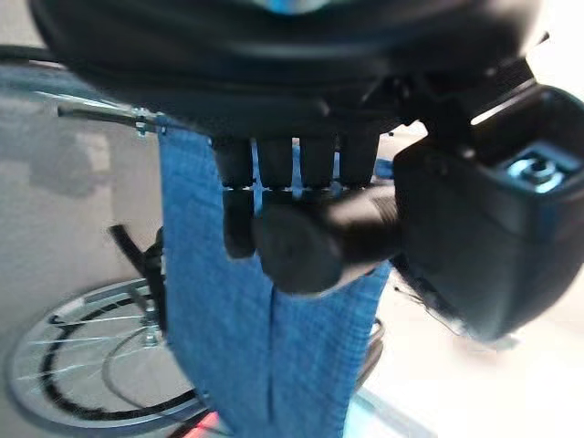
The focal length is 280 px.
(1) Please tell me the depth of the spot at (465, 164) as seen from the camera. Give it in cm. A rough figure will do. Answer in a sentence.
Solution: Seen from the camera, the spot at (465, 164) lies at a depth of 6 centimeters.
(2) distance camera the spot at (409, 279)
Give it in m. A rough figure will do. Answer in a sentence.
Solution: From the viewpoint of this photo, the spot at (409, 279) is 0.11 meters away.
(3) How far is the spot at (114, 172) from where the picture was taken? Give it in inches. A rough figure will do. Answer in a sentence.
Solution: The range from the camera to the spot at (114, 172) is 28 inches.
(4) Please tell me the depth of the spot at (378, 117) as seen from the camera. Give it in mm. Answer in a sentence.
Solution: The spot at (378, 117) sits 77 millimeters from the camera.
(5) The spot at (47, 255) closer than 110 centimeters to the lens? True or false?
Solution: True
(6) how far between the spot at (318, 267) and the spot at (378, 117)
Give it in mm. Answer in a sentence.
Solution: The 3D distance between the spot at (318, 267) and the spot at (378, 117) comes to 54 millimeters.
